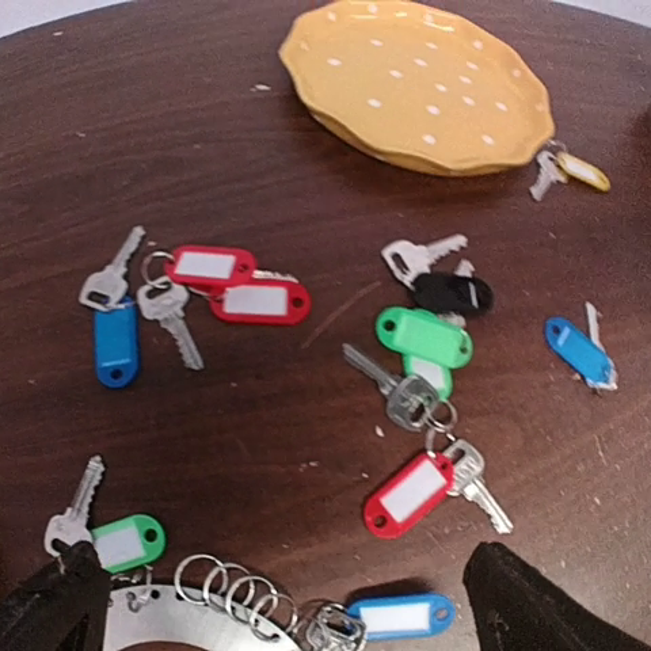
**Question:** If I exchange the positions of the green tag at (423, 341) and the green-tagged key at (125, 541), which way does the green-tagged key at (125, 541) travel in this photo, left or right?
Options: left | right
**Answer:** right

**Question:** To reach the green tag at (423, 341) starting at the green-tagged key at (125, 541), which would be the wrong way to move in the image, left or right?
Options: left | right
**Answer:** left

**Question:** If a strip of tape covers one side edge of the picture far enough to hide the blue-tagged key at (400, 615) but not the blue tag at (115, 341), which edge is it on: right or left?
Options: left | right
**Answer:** right

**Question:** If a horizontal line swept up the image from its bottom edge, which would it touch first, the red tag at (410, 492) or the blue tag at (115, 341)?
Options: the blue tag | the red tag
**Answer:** the red tag

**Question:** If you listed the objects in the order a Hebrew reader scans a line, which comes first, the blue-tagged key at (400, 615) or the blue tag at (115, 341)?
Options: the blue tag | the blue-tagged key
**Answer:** the blue-tagged key

